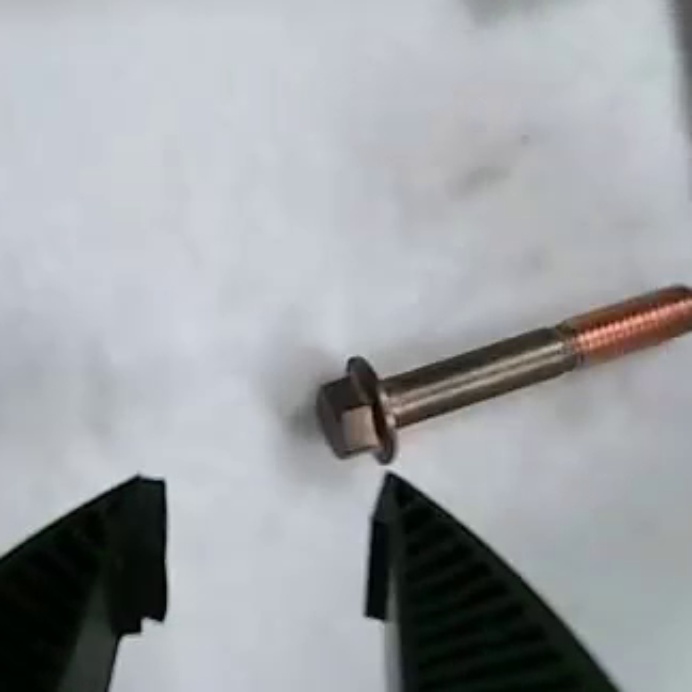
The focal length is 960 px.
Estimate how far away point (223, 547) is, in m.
0.19
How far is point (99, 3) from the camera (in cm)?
19.0
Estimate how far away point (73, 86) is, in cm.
18.9
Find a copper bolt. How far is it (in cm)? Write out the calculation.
Location: (364, 409)
Endpoints: (323, 430), (621, 301)
Span in pixels = sqrt((621 - 323)^2 + (430 - 301)^2) = 325 px
Actual span: about 6.4 cm
Depth = focal length * actual span / span in pixels = 960 * 6.4 / 325 = 18.9 cm
